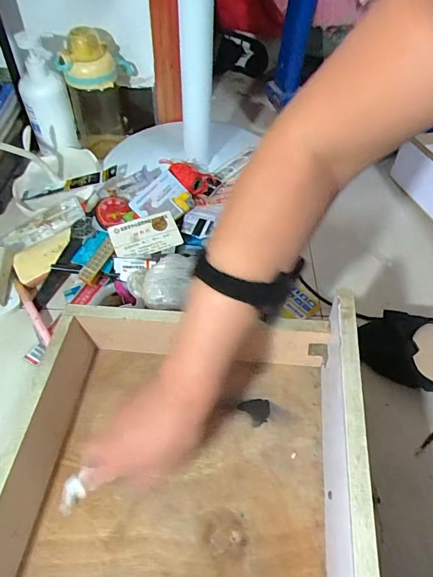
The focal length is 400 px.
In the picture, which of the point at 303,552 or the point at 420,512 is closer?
the point at 303,552

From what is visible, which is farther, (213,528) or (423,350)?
(423,350)

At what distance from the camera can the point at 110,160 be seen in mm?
663

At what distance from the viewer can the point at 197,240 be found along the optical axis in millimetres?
563

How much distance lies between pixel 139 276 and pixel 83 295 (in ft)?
0.341

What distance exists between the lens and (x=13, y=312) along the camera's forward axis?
0.530 meters

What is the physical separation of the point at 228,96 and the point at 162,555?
82.1 cm

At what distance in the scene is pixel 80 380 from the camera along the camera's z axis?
475 millimetres

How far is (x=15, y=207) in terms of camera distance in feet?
2.080

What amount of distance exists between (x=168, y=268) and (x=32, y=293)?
0.209m

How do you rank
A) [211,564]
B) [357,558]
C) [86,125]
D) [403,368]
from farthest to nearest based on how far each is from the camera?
1. [86,125]
2. [403,368]
3. [211,564]
4. [357,558]

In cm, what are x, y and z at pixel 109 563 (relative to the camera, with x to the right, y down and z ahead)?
(-9.9, 25.5, 37.0)

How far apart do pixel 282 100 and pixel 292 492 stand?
2.193 feet

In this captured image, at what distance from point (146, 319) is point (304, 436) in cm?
21.1

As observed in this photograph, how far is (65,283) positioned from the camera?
0.552 m

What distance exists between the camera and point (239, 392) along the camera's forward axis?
0.461 metres

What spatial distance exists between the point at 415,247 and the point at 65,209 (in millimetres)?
543

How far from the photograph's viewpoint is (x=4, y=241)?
59.4cm

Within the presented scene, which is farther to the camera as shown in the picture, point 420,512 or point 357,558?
point 420,512

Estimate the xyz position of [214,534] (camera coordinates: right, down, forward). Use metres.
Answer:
(-0.002, 0.233, 0.378)

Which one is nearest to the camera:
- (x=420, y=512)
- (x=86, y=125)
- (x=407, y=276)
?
(x=420, y=512)

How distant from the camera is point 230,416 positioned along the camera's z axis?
1.462ft

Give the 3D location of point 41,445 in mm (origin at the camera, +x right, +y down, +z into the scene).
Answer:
(-188, 168, 427)
